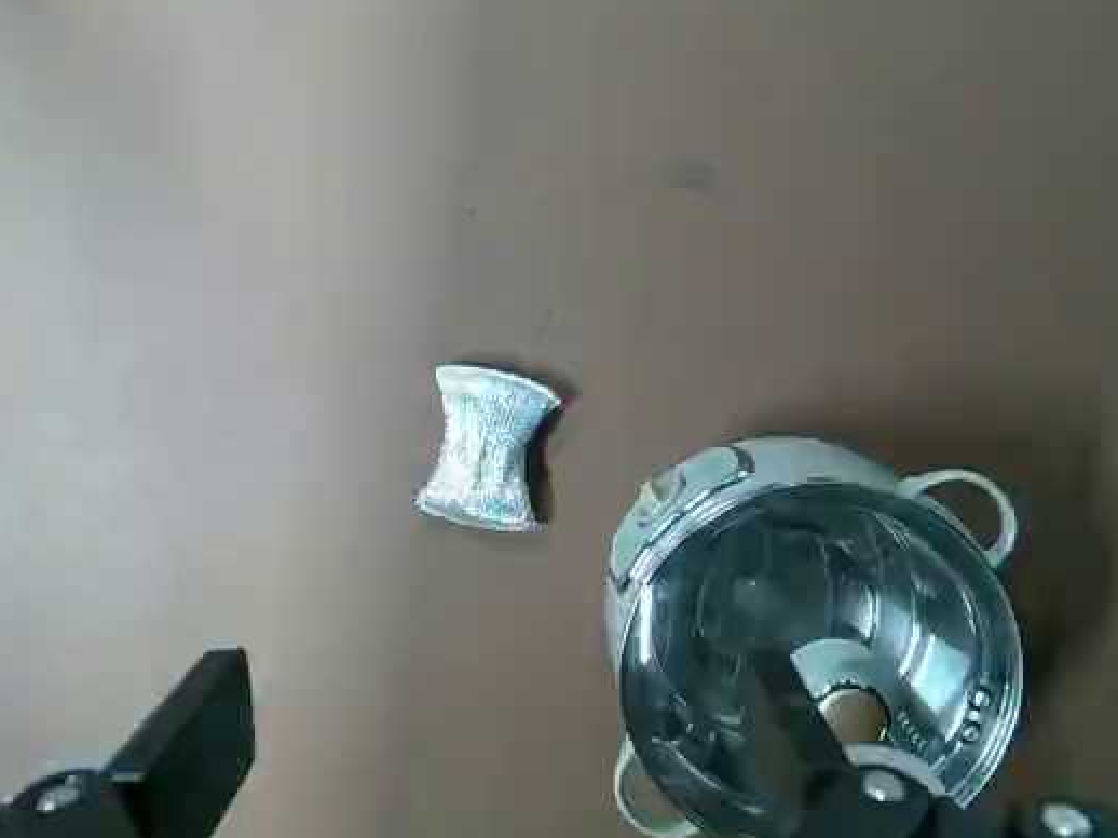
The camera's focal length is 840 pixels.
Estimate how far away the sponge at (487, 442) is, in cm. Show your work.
True span ~ 12.0 cm
Endpoints: (471, 525), (502, 370)
Apparent span = sqrt((502 - 471)**2 + (525 - 370)**2) = 158 px
Depth = focal length * true span / apparent span = 840 * 12.0 / 158 = 63.8 cm
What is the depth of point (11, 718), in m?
0.67
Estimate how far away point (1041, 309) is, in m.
0.60
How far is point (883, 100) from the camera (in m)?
0.60
